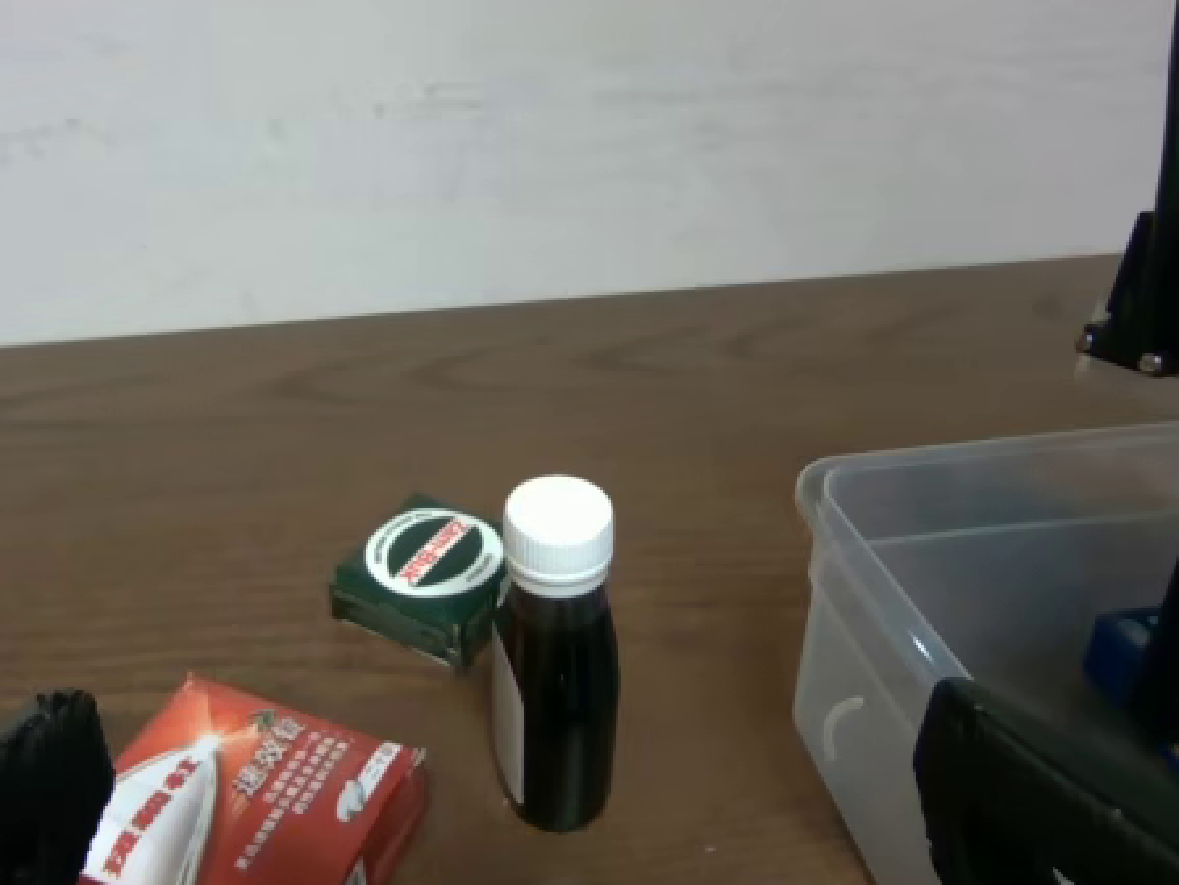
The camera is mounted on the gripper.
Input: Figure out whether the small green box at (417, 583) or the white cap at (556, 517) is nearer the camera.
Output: The white cap
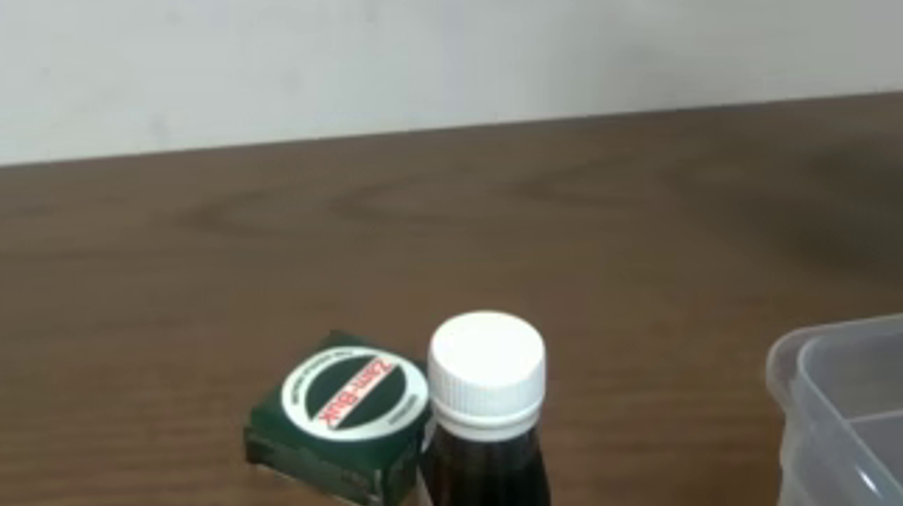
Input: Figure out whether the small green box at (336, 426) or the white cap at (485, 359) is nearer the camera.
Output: The white cap
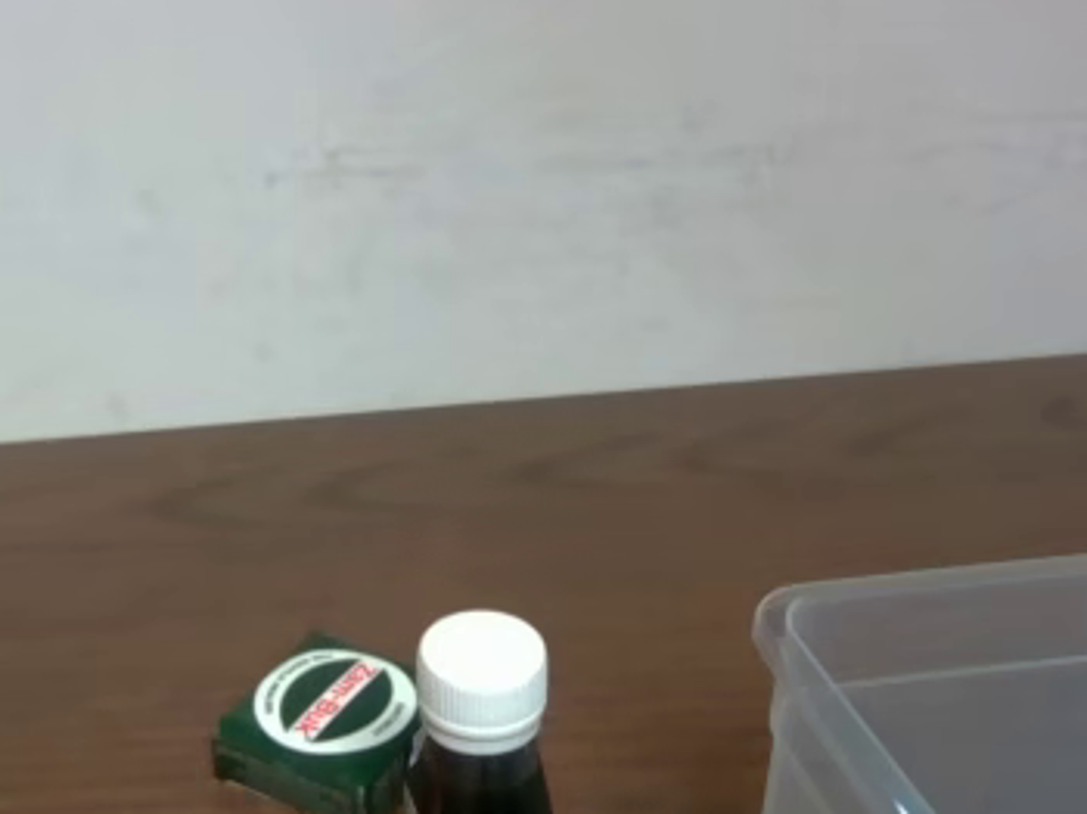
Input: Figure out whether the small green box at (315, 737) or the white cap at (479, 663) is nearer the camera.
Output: The white cap
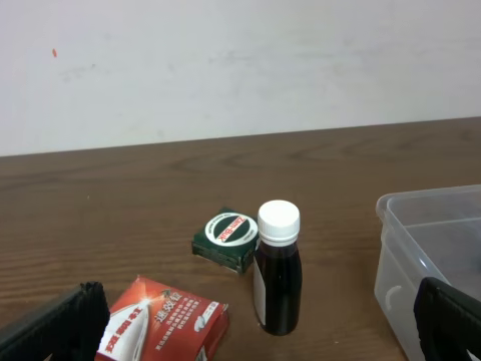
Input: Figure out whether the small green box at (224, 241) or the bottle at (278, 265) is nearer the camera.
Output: The bottle
